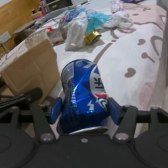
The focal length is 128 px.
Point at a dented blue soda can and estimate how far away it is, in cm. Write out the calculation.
Position in the image: (82, 95)
Edge pixels: (64, 96), (106, 94)
Size in pixels = √((106 - 64)² + (96 - 94)²) = 42 px
Physical size ≈ 4.2 cm
Depth = focal length · physical size / size in pixels = 128 · 4.2 / 42 = 12.8 cm
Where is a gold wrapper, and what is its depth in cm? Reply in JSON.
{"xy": [91, 36], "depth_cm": 33.1}
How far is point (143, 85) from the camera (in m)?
0.19
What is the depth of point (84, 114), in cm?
10.5
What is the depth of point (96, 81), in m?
0.13
